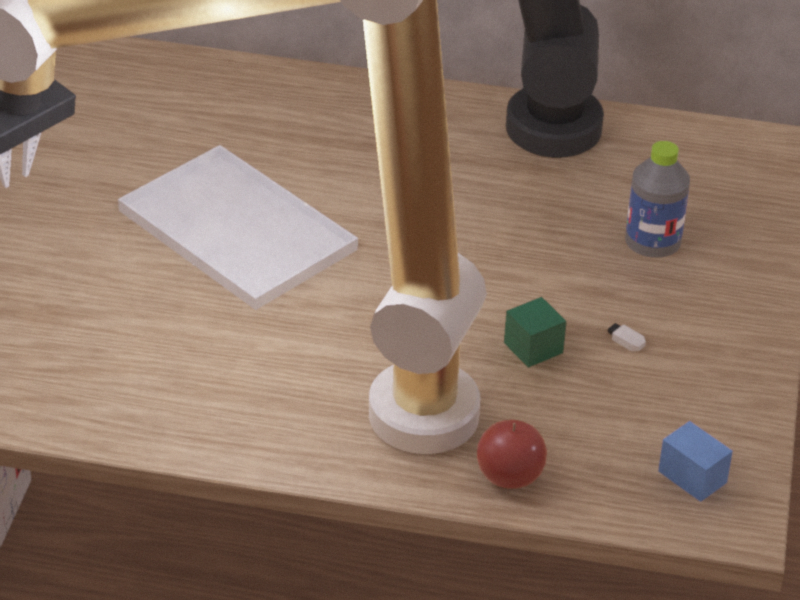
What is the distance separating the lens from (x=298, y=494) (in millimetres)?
2183

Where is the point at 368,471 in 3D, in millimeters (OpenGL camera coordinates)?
(-32, -176, -2210)

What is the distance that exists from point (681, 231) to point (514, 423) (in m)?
0.434

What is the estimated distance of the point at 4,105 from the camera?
7.230 feet

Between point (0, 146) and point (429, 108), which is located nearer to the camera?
point (429, 108)

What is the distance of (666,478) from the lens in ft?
7.263

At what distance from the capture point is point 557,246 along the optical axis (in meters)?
2.496

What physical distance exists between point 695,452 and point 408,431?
29.3 cm

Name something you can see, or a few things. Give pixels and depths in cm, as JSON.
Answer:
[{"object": "tray", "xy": [238, 226], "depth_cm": 250.3}, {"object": "cube", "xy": [534, 331], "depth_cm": 231.0}]

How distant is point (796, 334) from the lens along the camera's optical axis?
2.390 metres

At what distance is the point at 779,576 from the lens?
2124mm

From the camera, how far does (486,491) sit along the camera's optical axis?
7.194ft

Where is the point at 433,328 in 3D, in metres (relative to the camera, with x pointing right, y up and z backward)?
(0.033, -0.028, -2.119)

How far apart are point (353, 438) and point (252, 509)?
3.799ft

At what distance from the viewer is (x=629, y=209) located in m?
2.475

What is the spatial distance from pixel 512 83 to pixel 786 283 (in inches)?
24.29

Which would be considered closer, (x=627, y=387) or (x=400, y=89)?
(x=400, y=89)

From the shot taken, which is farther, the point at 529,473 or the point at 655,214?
the point at 655,214
